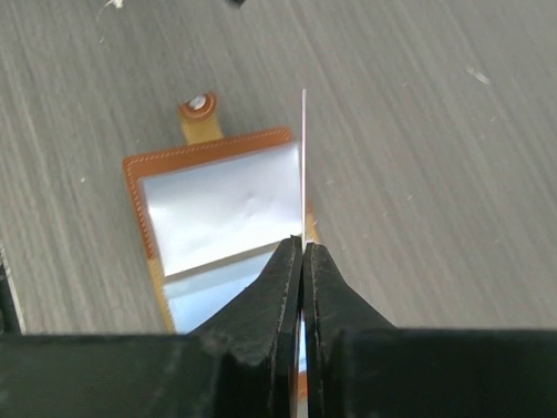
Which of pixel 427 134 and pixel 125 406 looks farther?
pixel 427 134

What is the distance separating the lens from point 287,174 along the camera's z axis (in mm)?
281

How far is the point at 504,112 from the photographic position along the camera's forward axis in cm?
39.8

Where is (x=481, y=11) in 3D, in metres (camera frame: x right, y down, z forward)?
(0.190, -0.185, 0.431)

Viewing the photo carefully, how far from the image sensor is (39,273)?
0.258 m

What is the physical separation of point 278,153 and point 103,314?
0.417 feet

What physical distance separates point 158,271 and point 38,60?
0.486 ft

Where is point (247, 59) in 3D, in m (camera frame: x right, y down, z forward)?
(-0.021, -0.105, 0.337)

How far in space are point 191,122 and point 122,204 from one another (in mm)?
61

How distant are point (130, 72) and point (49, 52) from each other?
0.155 ft

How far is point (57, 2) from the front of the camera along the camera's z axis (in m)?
0.308

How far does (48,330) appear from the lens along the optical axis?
0.251 m

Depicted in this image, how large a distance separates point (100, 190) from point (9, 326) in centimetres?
8.3

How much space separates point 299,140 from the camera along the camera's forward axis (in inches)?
12.93

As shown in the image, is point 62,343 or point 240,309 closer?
point 62,343

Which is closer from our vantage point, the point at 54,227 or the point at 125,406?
the point at 125,406

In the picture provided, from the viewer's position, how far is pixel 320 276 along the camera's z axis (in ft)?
0.357

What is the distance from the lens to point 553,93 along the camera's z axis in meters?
0.425

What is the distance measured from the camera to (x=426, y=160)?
0.356 m

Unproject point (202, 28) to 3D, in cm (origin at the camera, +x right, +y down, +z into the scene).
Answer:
(-5.3, -12.6, 33.4)

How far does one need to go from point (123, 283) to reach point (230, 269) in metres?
0.058

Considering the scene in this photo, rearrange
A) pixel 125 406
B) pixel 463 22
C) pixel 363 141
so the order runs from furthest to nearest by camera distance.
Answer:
1. pixel 463 22
2. pixel 363 141
3. pixel 125 406

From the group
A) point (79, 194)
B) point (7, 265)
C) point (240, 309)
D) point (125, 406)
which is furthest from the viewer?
point (79, 194)
